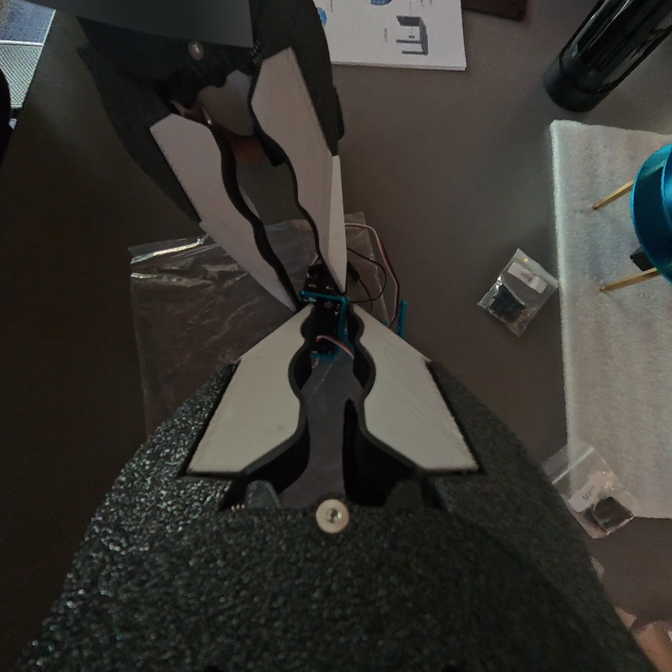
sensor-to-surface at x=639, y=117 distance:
0.257 m
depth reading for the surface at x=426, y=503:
0.063 m
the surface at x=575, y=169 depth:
0.237 m
